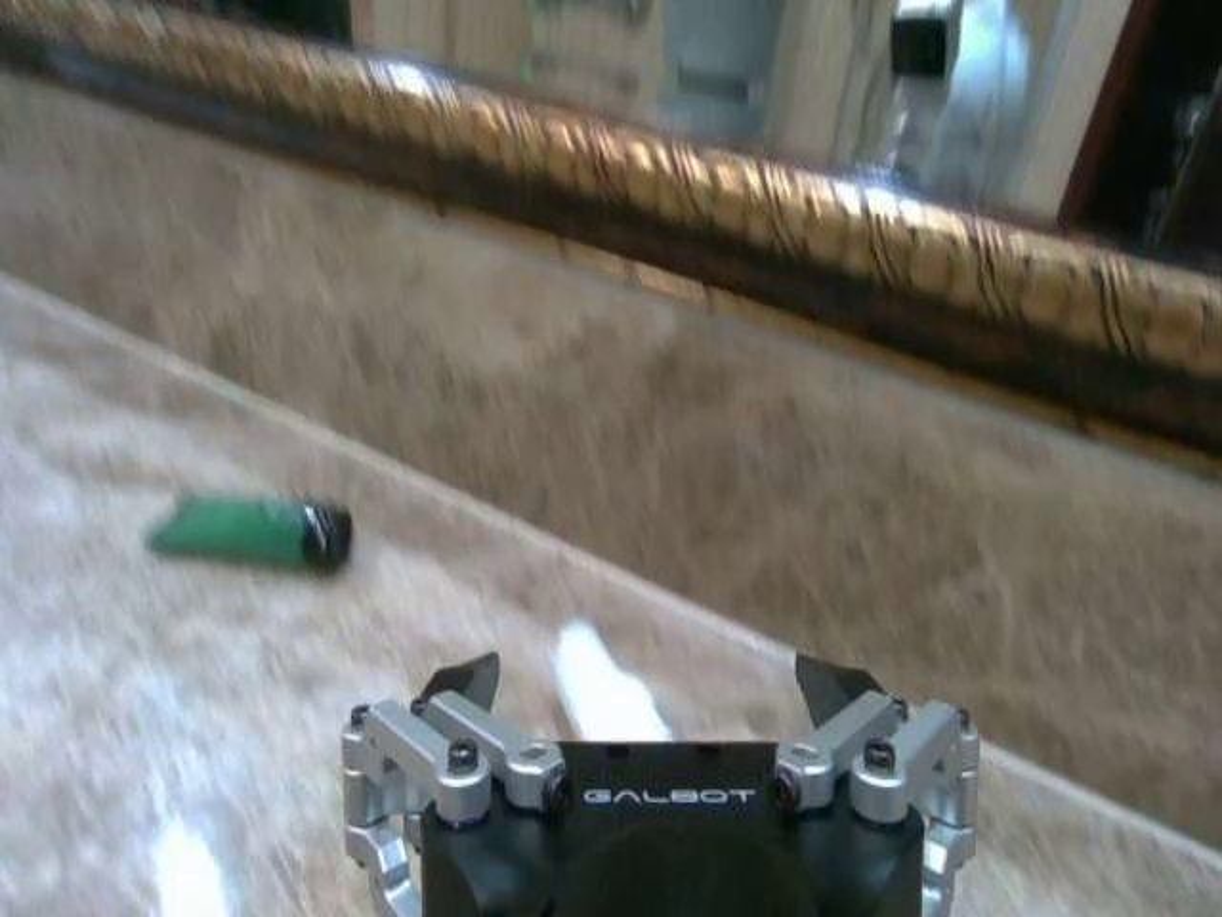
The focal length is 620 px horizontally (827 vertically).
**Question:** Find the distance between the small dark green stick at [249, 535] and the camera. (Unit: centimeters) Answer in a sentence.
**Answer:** The small dark green stick at [249, 535] sits 31.8 centimeters from the camera.

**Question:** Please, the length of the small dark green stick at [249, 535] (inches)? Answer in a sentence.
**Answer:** The physical length of the small dark green stick at [249, 535] comes to roughly 3.9 inches.

